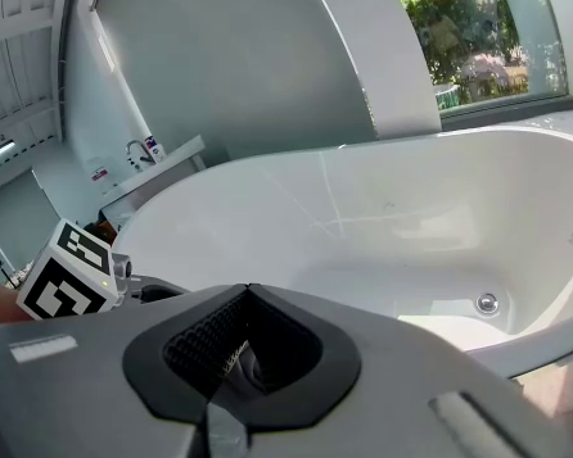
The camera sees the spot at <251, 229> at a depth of 0.80 m.
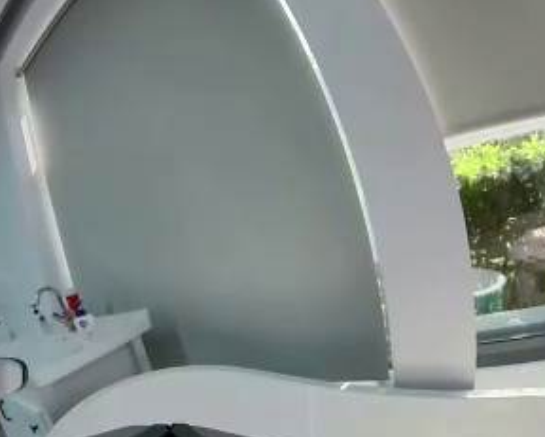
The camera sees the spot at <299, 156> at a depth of 0.89 m.
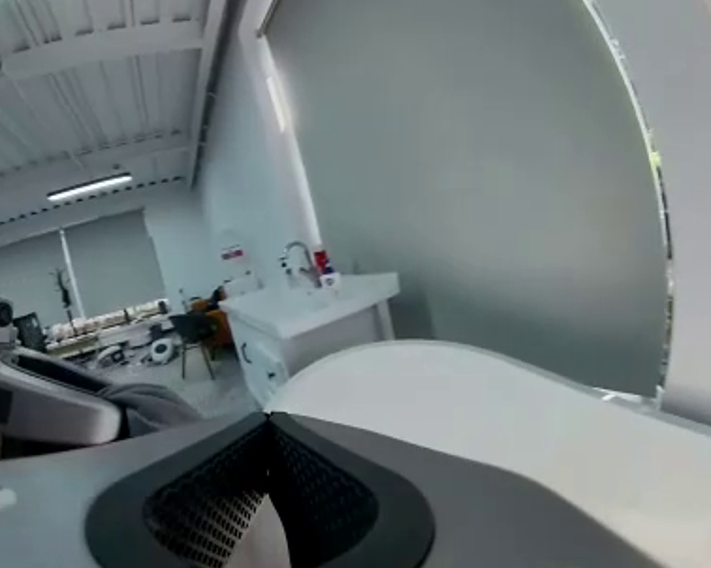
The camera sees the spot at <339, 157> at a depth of 1.34 m.
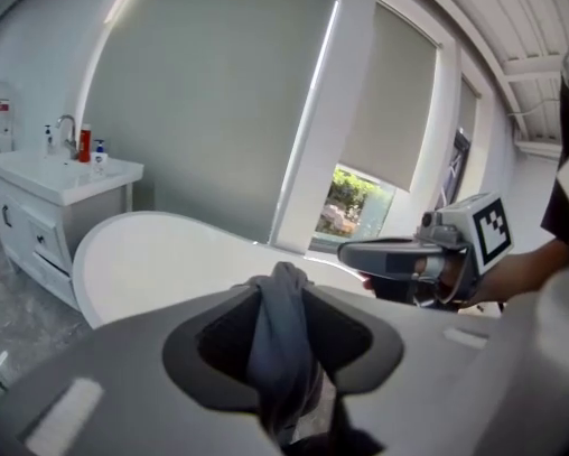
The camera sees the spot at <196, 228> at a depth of 0.79 m.
